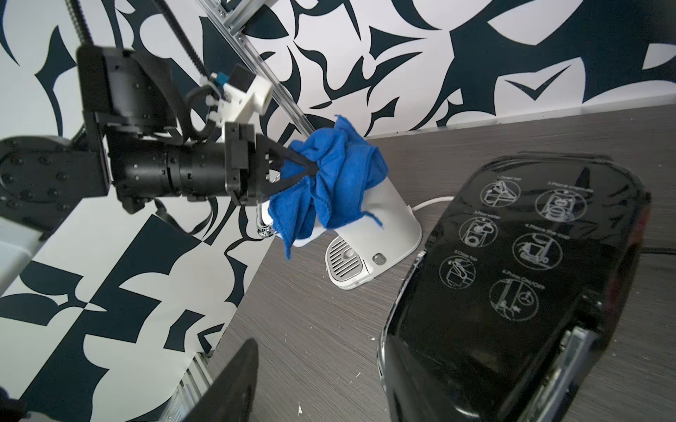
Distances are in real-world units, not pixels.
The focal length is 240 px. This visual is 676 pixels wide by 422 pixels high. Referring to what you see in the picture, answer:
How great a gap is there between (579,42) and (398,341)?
0.53 m

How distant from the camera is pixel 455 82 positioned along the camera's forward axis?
18.98 inches

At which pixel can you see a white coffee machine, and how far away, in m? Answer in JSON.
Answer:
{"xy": [388, 213], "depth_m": 0.355}

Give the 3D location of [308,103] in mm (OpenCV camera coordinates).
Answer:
(-54, -315, 730)

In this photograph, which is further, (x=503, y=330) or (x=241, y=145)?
(x=241, y=145)

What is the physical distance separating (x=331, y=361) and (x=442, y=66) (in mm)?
570

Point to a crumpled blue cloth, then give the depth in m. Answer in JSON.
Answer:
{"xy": [335, 183], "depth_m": 0.281}

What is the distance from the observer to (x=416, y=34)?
444 millimetres

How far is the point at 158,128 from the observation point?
0.730ft

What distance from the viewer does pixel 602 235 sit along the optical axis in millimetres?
130

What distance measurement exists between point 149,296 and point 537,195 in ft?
2.44

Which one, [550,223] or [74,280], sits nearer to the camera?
[550,223]

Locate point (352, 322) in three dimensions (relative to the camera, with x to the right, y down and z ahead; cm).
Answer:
(5.0, 19.2, 44.4)

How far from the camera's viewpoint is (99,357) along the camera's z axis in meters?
0.53

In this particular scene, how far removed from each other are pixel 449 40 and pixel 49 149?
0.56 metres

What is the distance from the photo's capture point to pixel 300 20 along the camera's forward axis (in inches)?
20.54

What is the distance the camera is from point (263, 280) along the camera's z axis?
26.35 inches

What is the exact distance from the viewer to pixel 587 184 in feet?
0.48

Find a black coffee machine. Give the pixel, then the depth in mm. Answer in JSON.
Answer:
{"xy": [512, 274], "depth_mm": 141}
